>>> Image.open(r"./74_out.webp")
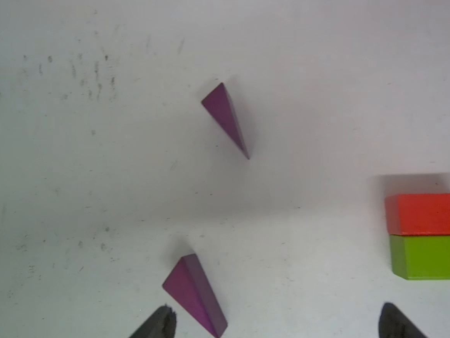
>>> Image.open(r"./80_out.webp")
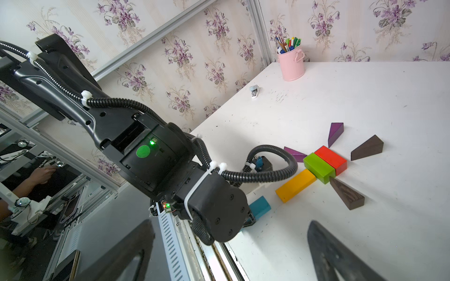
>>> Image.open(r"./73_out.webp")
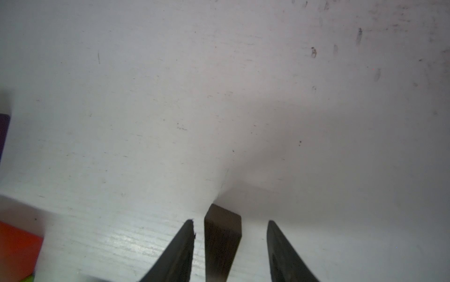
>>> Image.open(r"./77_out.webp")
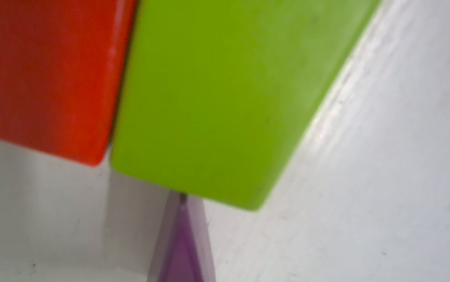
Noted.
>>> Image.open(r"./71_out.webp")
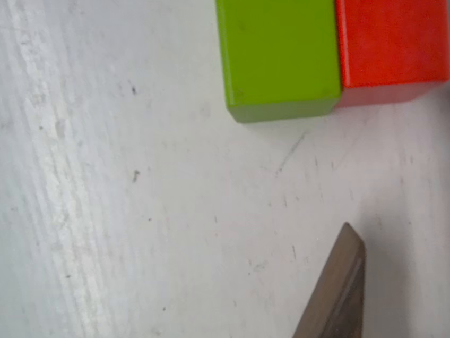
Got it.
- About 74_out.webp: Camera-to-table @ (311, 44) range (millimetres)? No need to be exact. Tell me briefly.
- I'd say 250 mm.
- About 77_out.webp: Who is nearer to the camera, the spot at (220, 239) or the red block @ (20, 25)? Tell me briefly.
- The red block @ (20, 25), I think.
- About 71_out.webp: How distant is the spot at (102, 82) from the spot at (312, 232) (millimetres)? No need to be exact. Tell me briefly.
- I get 83 mm.
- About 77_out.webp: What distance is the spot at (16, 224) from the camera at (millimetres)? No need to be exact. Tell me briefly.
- Roughly 90 mm from the viewpoint.
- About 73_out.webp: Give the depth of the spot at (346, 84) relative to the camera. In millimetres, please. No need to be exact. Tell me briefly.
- The camera is 131 mm from the spot at (346, 84).
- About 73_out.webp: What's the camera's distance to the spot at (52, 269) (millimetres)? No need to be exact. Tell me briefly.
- 131 mm.
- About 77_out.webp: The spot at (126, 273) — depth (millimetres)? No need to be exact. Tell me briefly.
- The spot at (126, 273) sits about 105 mm away.
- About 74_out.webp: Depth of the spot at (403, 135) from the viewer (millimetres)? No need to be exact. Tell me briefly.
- The spot at (403, 135) sits about 210 mm away.
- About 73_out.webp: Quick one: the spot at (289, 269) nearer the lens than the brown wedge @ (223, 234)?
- yes
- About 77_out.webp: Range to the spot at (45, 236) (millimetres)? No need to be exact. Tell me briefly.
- Looks like 93 mm.
